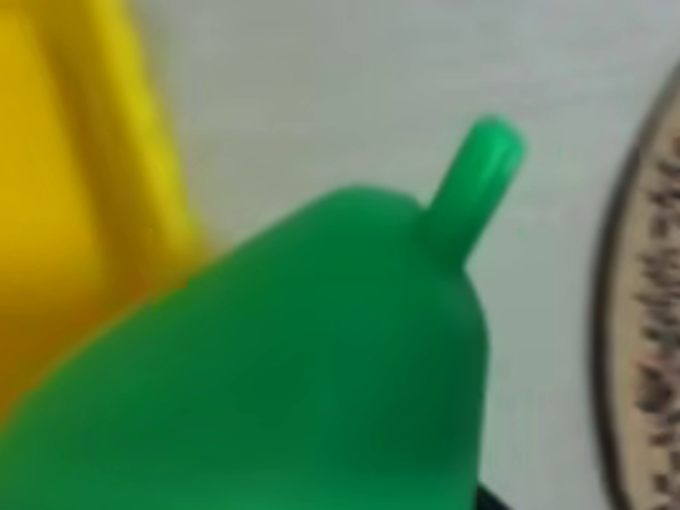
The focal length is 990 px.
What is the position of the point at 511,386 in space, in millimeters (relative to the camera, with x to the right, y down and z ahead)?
(63, 47, 353)

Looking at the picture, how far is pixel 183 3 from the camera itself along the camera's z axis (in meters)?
0.380

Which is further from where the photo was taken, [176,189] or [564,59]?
[564,59]

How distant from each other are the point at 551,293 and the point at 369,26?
0.406 feet

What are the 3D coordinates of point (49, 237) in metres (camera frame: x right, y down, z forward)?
(-0.108, -0.007, 0.355)

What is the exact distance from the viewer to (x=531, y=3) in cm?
38.0

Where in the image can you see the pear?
(242, 508)

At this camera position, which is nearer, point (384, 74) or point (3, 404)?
point (3, 404)

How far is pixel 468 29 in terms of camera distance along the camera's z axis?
378 millimetres

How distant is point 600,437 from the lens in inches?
13.78

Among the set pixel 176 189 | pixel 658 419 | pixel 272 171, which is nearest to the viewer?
pixel 176 189

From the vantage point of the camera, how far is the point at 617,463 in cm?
34.8

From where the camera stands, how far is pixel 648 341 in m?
0.343

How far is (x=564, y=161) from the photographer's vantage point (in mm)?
369

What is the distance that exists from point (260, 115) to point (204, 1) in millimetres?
54

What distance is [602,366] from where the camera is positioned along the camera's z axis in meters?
0.355

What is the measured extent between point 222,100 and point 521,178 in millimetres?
118

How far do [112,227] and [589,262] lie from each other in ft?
0.583
